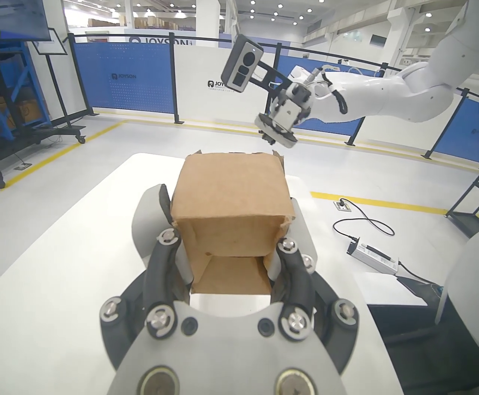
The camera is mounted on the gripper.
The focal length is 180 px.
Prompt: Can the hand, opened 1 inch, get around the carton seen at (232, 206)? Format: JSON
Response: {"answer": false}

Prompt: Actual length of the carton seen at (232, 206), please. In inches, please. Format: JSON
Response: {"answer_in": 4.0}

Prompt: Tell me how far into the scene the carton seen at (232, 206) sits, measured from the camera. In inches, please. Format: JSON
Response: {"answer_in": 3.8}

